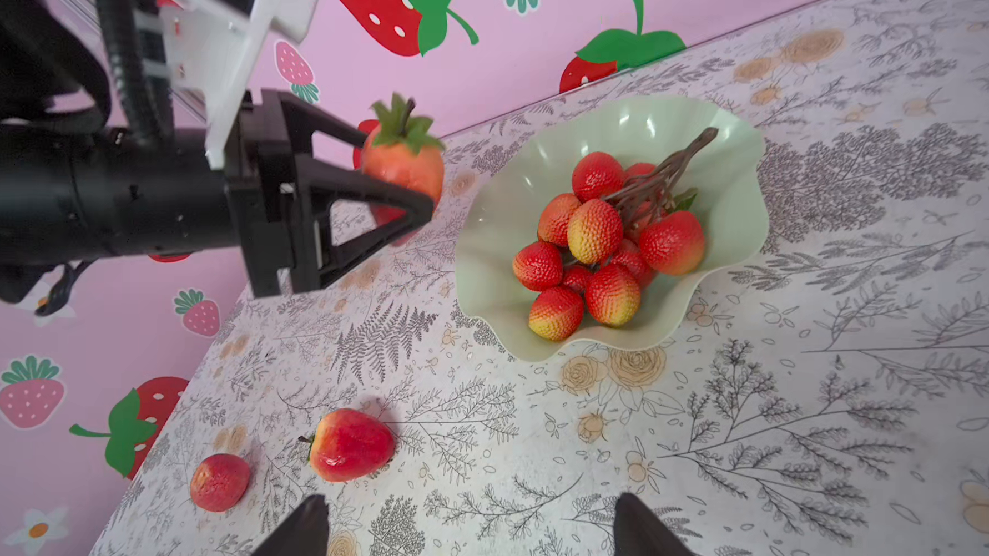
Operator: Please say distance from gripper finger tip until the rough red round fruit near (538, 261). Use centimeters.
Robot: 20.8 cm.
